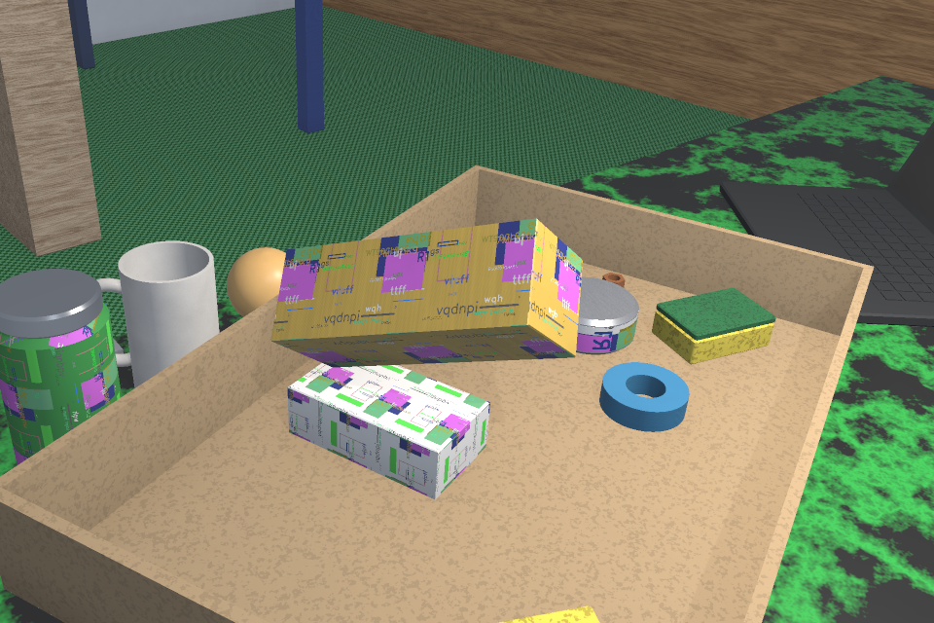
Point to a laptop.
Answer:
(859,232)

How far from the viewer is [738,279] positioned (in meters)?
0.890

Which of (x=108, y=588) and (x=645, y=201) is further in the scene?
(x=645, y=201)

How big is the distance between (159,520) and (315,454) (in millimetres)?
117

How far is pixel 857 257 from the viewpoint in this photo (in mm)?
993

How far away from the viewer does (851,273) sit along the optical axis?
0.837 meters

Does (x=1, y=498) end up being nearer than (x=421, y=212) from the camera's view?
Yes

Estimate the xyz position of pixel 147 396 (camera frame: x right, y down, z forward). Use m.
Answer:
(-0.206, 0.055, 0.603)

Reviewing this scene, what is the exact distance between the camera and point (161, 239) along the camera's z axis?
230.9 cm

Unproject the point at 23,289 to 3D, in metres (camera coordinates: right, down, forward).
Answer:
(-0.275, -0.014, 0.581)

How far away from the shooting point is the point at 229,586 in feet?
1.833

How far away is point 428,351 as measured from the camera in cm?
61.9

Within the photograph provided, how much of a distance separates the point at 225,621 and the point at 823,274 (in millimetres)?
622

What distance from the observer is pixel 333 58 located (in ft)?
12.442

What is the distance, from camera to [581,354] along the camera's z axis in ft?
2.652

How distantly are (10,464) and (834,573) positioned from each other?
1.828 ft

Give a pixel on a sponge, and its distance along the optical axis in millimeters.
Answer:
(712,325), 805 millimeters

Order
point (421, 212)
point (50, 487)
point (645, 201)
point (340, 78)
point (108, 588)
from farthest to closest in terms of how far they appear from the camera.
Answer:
point (340, 78) > point (645, 201) > point (421, 212) > point (50, 487) > point (108, 588)

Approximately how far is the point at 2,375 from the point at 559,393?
405mm
